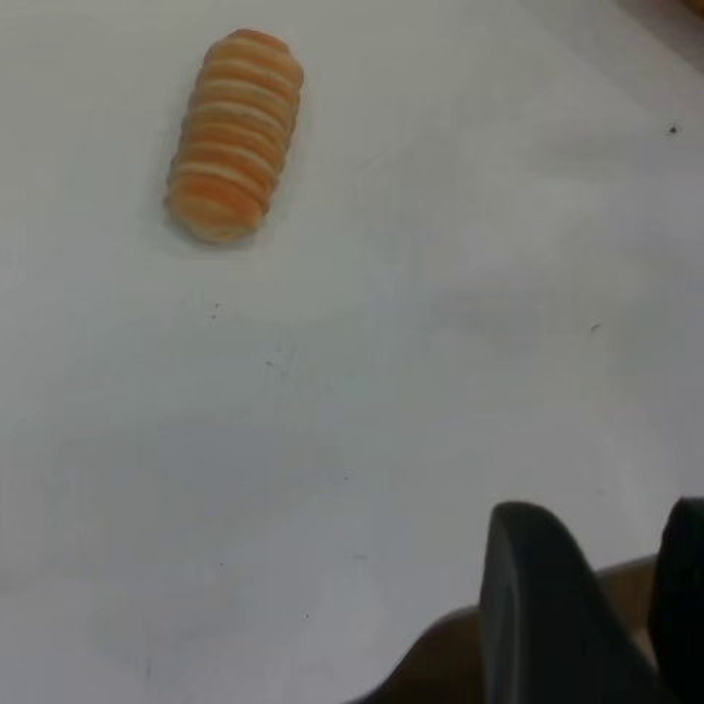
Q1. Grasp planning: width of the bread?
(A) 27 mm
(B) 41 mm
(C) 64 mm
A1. C

